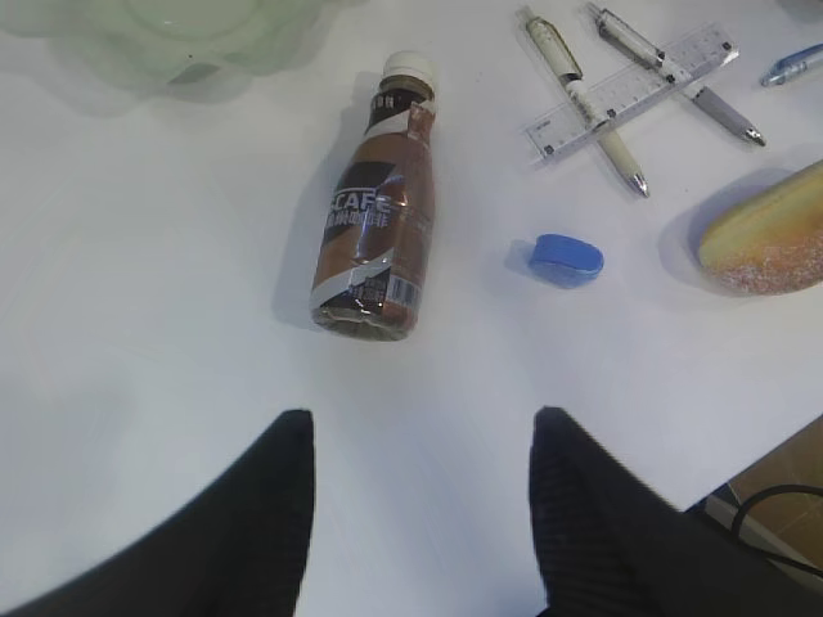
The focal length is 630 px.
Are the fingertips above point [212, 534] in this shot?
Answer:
Yes
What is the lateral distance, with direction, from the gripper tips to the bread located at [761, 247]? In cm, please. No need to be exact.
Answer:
Right: 19 cm
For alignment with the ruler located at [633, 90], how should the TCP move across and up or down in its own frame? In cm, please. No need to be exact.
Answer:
Right: 14 cm; up: 4 cm
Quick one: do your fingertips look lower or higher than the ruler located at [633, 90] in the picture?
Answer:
Lower
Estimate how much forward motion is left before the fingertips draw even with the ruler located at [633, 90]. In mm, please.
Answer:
Around 334 mm
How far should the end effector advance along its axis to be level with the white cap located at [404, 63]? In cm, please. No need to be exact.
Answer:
Around 29 cm
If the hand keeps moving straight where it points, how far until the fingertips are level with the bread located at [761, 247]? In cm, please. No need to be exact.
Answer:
Around 24 cm
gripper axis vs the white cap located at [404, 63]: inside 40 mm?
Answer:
No
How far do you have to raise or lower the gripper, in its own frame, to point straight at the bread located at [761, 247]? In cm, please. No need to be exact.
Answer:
Down: 3 cm
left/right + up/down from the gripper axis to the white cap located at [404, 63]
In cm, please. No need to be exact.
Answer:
Left: 1 cm; up: 6 cm
